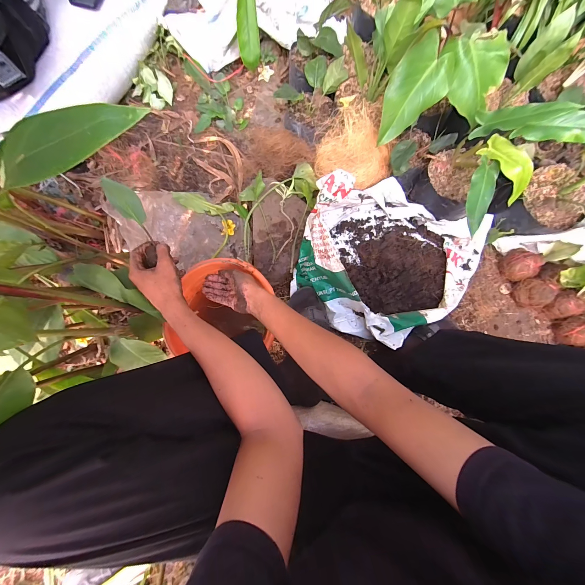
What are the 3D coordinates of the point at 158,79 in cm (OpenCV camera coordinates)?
(-40.4, -63.9, 77.6)

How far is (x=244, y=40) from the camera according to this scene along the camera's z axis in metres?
0.664

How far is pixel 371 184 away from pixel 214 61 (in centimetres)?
60.1

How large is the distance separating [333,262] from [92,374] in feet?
1.536

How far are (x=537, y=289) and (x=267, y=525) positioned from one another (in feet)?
2.392

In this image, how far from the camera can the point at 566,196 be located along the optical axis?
22.81 inches

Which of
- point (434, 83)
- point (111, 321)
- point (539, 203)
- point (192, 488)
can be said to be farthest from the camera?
point (111, 321)

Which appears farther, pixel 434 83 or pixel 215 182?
pixel 215 182

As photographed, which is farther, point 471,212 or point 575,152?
point 575,152

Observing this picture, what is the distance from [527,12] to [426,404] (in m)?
0.968

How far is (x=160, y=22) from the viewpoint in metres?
0.751

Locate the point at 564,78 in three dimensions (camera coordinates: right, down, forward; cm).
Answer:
(66.8, -52.5, 63.3)

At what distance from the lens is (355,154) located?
0.650 metres

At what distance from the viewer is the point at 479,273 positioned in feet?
2.209

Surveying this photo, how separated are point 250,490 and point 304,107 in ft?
2.682

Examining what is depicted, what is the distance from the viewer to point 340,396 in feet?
1.183

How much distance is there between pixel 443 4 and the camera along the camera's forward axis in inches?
19.36

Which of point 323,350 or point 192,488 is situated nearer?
point 192,488

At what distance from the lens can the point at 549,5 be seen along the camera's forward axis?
600 millimetres

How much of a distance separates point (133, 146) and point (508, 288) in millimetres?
1105

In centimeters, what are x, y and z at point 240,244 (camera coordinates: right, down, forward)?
(-14.4, -13.5, 71.9)

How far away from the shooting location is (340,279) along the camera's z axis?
562 mm

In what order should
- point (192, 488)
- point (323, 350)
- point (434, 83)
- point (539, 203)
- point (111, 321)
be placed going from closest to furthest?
point (192, 488)
point (323, 350)
point (434, 83)
point (539, 203)
point (111, 321)
